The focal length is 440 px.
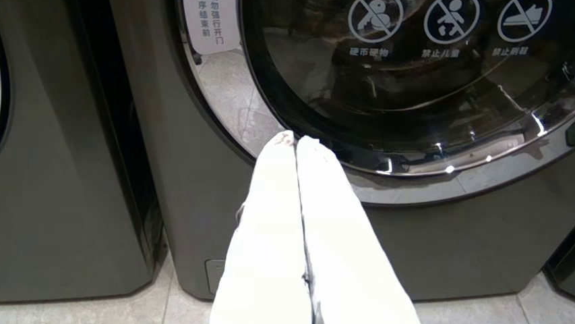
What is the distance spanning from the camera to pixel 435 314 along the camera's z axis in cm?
82.0

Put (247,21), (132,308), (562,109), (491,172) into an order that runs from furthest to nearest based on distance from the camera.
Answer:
(132,308) → (491,172) → (562,109) → (247,21)

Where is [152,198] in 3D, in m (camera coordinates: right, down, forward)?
(-0.247, 0.065, 0.791)

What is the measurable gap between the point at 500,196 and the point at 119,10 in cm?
54.0

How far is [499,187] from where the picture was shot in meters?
0.61

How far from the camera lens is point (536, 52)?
1.602 feet

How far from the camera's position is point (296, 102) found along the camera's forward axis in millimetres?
507

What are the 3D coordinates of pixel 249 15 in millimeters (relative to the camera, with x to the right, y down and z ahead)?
(-38, -142, 431)

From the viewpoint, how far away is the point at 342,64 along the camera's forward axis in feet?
1.58

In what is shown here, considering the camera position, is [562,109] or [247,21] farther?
[562,109]

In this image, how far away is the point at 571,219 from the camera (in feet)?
2.29

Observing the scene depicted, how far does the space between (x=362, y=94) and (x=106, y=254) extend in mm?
492

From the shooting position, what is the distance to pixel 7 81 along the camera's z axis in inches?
18.74

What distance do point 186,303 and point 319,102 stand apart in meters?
0.51

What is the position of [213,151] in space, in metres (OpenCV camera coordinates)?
(-0.094, -0.013, 0.550)

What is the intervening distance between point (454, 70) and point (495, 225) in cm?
29.9

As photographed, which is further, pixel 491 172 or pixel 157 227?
pixel 157 227

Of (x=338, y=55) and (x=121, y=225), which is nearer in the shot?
(x=338, y=55)

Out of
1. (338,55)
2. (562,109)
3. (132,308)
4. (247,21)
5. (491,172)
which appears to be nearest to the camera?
(247,21)

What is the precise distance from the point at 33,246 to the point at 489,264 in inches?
29.66

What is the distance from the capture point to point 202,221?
649 millimetres

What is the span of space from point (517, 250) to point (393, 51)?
45.6cm

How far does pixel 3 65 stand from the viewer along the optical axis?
0.46 metres
